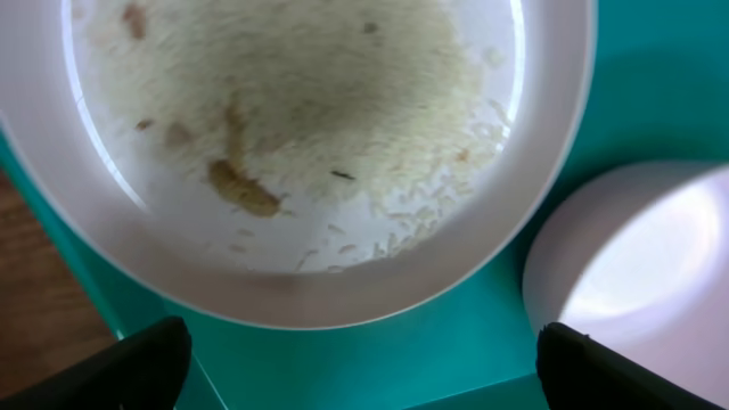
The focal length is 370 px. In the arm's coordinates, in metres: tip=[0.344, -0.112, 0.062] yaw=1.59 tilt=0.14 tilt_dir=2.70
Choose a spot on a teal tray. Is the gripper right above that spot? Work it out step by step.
Teal tray: pixel (451, 349)
Going straight down, the gripper lands at: (353, 236)
Error right in the picture ≈ 0.049 m
Error up in the picture ≈ -0.066 m
Picture right, in the arm's axes = (cos(yaw), sin(yaw)) = (cos(1.59), sin(1.59)) = (-0.019, 1.000)
Picture up, in the arm's axes = (-sin(yaw), cos(yaw)) = (-1.000, -0.019)
Move = error right × picture right + error up × picture up = 0.049 × (-0.019, 1.000) + (-0.066) × (-1.000, -0.019) = (0.065, 0.050) m
Target = tip + move = (0.344, -0.112) + (0.065, 0.050) = (0.409, -0.062) m
Length of the move = √(0.065² + 0.050²) = 0.082 m
Lined up (within 0.02 m)? 0.082 ≥ 0.02, so no
